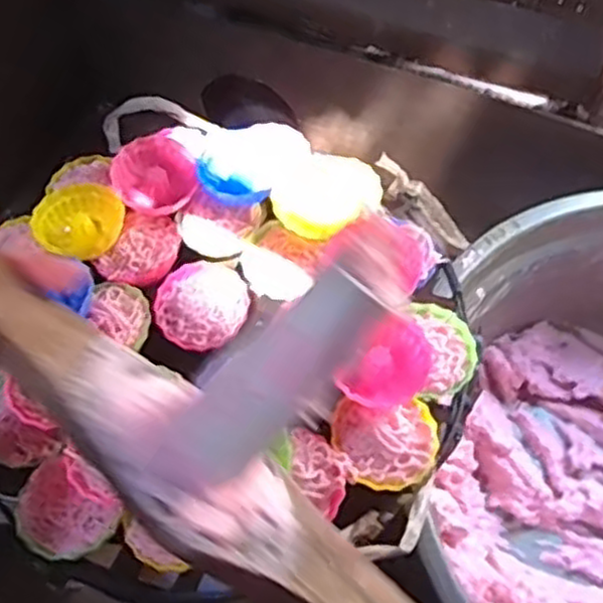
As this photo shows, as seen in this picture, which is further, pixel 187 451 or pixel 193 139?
pixel 193 139

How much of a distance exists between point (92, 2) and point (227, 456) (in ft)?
2.955

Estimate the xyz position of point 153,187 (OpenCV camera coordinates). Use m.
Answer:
(-0.107, -0.082, 0.534)

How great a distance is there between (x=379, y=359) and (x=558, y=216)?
236 millimetres

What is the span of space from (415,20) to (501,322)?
12.53 inches

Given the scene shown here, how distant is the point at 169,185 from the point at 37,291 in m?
0.286

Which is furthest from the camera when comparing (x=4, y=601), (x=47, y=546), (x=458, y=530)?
(x=4, y=601)

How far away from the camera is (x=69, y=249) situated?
508 millimetres

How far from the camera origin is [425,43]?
75.8 cm

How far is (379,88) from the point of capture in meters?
0.714

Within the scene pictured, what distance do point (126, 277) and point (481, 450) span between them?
0.341m

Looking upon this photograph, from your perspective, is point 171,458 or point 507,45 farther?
point 507,45

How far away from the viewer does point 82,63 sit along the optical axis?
1.018 meters

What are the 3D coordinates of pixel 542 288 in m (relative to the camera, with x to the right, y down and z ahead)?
(0.205, -0.012, 0.650)

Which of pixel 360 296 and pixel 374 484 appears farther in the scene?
pixel 374 484

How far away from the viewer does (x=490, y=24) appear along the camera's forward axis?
727 millimetres

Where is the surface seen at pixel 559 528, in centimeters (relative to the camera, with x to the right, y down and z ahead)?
(21.0, 18.3, 64.2)

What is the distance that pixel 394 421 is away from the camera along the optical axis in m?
0.443

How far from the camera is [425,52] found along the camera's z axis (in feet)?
2.518

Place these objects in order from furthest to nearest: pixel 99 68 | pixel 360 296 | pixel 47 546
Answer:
1. pixel 99 68
2. pixel 47 546
3. pixel 360 296

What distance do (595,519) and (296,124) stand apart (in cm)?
47.1

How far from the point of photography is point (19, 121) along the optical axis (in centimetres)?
101.7

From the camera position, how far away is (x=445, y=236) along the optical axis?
63.1cm
